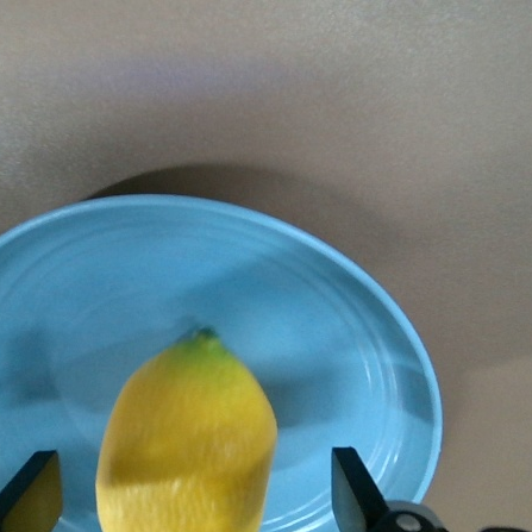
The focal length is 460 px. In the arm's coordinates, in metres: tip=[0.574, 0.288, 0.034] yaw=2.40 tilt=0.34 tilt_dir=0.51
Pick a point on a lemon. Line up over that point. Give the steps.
Lemon: pixel (192, 431)
Where the gripper would land: (197, 455)
Offset right in the image ≈ -0.001 m
Offset up in the image ≈ 0.011 m
Image right, in the arm's axes = (cos(yaw), sin(yaw)) = (cos(2.40), sin(2.40)) = (-0.737, 0.675)
Image up, in the arm's axes = (-sin(yaw), cos(yaw)) = (-0.675, -0.737)
Move = offset right × image right + offset up × image up = -0.001 × (-0.737, 0.675) + 0.011 × (-0.675, -0.737) = (-0.007, -0.009) m
Target = tip + move = (0.574, 0.288) + (-0.007, -0.009) = (0.567, 0.279) m
Distance to move = √((-0.007)² + (-0.009)²) = 0.011 m
Lined up before moving (within 0.02 m)? 0.011 < 0.02, so yes
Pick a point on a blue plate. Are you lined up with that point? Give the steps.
Blue plate: pixel (47, 321)
Where the gripper would land: (197, 455)
Offset right in the image ≈ -0.067 m
Offset up in the image ≈ 0.031 m
Image right, in the arm's axes = (cos(yaw), sin(yaw)) = (cos(2.40), sin(2.40)) = (-0.737, 0.675)
Image up, in the arm's axes = (-sin(yaw), cos(yaw)) = (-0.675, -0.737)
Move = offset right × image right + offset up × image up = -0.067 × (-0.737, 0.675) + 0.031 × (-0.675, -0.737) = (0.028, -0.068) m
Target = tip + move = (0.574, 0.288) + (0.028, -0.068) = (0.602, 0.220) m
Distance to move = √(0.028² + (-0.068)²) = 0.074 m
Lined up (within 0.02 m)? 0.074 ≥ 0.02, so no
